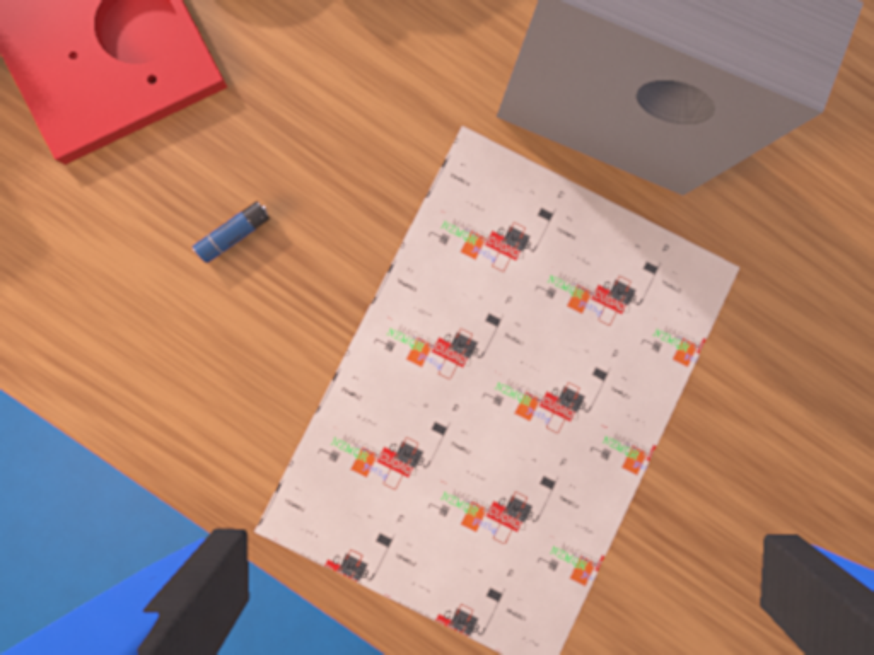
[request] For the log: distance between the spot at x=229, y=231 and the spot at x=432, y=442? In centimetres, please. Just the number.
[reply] 18.6
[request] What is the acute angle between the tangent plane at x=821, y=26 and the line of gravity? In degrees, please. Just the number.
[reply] 90
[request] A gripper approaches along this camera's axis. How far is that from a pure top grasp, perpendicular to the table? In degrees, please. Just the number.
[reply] 4
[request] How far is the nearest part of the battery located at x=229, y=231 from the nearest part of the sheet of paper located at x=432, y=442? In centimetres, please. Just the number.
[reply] 8.2
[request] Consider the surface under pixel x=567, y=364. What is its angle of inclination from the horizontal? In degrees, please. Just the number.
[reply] 0
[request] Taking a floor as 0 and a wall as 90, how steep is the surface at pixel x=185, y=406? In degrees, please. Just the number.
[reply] 0
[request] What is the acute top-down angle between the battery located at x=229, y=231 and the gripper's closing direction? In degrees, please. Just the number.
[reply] 37
